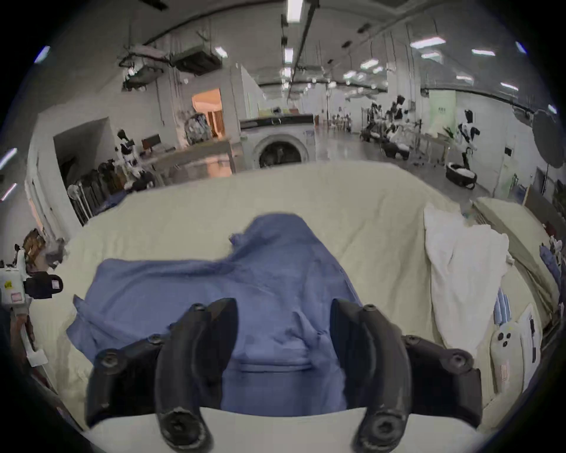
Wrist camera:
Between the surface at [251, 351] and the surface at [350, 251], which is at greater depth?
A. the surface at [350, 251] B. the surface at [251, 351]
A. the surface at [350, 251]
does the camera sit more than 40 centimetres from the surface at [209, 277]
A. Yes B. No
B. No
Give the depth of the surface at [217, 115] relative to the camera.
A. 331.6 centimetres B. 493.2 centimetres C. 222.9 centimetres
B. 493.2 centimetres
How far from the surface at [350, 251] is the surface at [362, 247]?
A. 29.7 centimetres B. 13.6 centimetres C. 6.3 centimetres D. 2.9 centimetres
D. 2.9 centimetres
